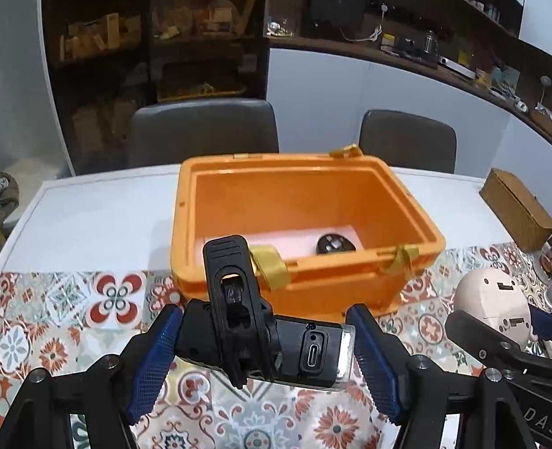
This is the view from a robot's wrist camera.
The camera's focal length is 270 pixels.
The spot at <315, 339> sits 9.5 cm from the camera.
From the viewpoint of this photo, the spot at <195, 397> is 25.6 cm away.
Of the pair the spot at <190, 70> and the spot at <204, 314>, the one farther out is the spot at <190, 70>.
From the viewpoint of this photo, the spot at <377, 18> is 105.7 cm away.
